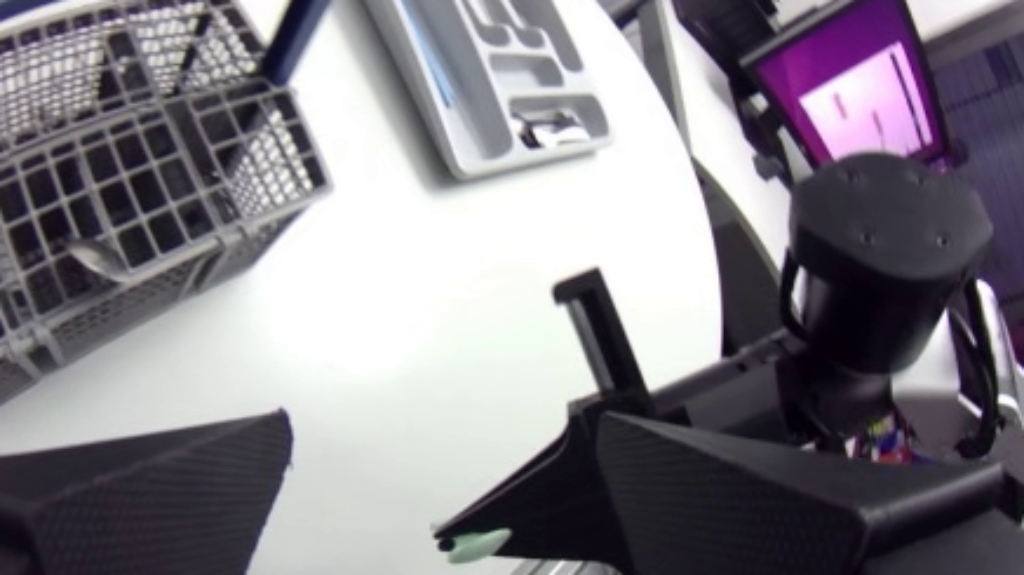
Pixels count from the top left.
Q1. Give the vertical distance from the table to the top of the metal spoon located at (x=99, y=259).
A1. 14.6cm

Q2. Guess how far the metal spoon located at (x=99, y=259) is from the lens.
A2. 16.0cm

